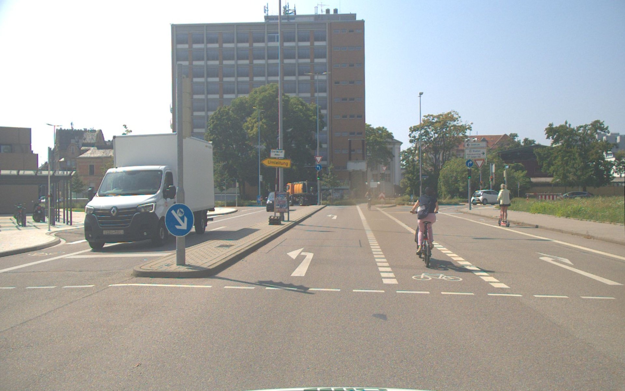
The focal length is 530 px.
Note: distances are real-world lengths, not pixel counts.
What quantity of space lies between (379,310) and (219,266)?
413 centimetres

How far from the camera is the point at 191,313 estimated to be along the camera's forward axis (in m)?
6.66

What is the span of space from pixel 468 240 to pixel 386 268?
7.01 meters

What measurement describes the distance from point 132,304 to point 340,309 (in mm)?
2781

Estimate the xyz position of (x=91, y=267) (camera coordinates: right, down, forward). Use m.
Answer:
(-4.73, 1.49, 10.98)

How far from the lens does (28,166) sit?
42.1 m

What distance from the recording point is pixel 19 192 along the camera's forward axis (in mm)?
41761

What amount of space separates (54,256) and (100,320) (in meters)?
8.02

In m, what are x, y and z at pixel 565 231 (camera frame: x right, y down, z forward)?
(9.91, 1.49, 21.03)

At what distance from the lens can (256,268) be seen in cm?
1043

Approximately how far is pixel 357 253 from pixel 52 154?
578 inches

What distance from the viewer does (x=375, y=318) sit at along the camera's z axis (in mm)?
6424

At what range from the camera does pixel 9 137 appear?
49.3m

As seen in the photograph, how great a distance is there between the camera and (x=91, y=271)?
1047cm

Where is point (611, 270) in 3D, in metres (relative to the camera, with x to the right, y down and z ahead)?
(6.00, 1.52, 10.73)

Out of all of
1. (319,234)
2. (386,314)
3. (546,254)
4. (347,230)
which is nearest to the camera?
(386,314)

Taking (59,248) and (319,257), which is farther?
(59,248)

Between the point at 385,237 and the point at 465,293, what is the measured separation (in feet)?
31.3

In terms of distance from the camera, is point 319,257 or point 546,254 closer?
point 319,257

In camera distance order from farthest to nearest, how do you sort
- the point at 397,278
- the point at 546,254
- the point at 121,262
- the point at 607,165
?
the point at 607,165, the point at 546,254, the point at 121,262, the point at 397,278

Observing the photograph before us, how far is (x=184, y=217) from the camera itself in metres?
9.75

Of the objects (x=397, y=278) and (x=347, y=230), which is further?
(x=347, y=230)

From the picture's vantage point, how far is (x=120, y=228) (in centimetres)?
1418
